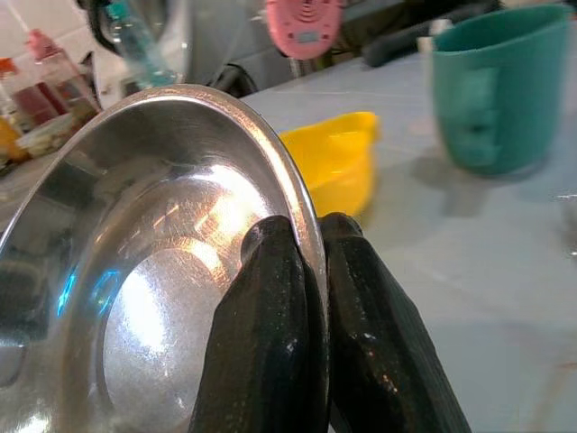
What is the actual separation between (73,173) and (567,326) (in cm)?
21.1

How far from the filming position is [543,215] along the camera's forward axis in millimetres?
198

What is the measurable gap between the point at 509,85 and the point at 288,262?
7.23 inches

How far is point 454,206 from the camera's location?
23.2 centimetres

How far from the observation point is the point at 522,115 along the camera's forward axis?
20.2 cm

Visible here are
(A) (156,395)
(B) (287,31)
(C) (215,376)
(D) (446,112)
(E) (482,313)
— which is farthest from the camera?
(B) (287,31)

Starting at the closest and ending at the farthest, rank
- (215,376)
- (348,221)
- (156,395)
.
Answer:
(215,376)
(348,221)
(156,395)

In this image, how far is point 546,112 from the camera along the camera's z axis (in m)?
0.20

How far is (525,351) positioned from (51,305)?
7.92 inches

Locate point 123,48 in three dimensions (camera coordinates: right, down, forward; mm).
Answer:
(-298, -298, 668)

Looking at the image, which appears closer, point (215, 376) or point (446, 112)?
point (215, 376)

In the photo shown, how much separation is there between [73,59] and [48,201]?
1116 mm

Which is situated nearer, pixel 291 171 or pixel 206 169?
pixel 291 171

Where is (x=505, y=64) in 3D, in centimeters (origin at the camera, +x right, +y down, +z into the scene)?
(11.1, -7.5, 18.5)

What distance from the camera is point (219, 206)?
140 millimetres

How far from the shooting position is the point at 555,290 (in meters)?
0.16

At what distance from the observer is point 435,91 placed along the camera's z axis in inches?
8.79

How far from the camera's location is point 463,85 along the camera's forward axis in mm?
194

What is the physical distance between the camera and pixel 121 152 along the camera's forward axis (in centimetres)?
15.3

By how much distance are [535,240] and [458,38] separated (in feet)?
0.47

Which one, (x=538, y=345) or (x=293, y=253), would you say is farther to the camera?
(x=538, y=345)

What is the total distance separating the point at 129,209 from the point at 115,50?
77.1cm

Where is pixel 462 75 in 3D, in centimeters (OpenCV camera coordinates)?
(9.4, -7.3, 19.4)
